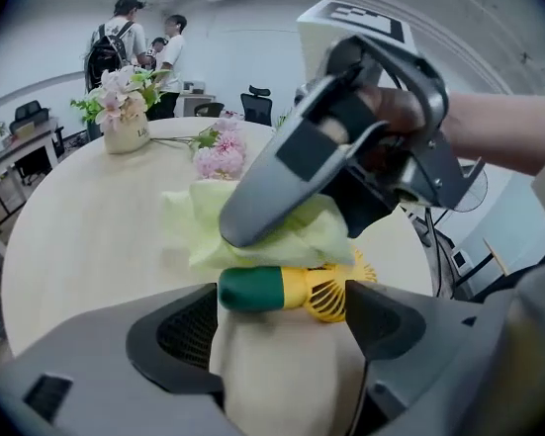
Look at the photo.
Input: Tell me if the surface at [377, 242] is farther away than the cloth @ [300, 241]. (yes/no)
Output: yes
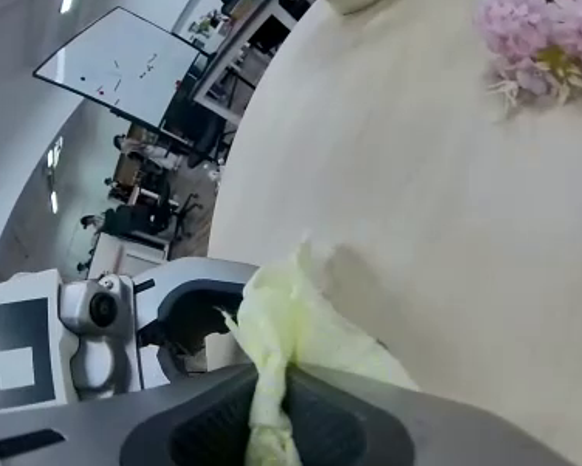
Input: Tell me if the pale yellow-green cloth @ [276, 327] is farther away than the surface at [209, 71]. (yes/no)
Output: no
